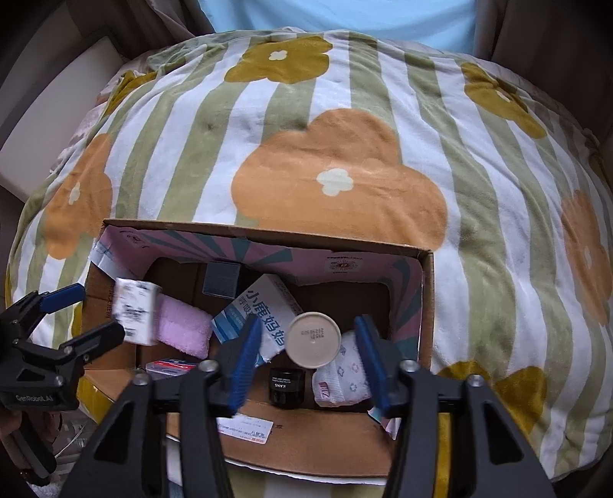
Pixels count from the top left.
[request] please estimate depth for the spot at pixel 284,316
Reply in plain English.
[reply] Around 19.6cm.
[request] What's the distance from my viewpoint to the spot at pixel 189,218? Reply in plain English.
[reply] 28.7cm.
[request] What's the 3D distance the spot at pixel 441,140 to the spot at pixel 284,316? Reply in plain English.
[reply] Around 32.9cm, point to point.
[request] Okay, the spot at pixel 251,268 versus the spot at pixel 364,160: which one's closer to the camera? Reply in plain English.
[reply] Pretty sure it's the spot at pixel 251,268.
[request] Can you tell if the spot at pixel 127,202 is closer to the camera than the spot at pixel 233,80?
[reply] yes
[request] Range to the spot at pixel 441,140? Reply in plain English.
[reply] Close to 27.7cm.
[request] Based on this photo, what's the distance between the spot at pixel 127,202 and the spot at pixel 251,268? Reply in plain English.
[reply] ~29.2cm
